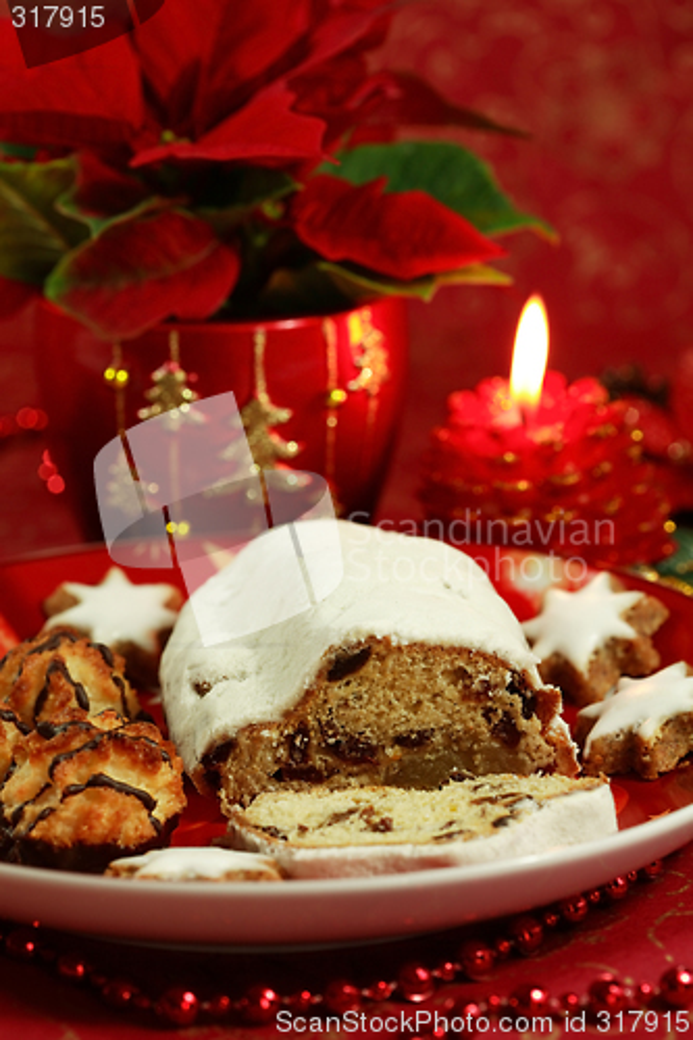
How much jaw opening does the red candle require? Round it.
10 cm
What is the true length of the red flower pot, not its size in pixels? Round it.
13 cm
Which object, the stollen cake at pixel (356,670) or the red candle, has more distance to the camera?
The red candle
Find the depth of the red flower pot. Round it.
62 cm
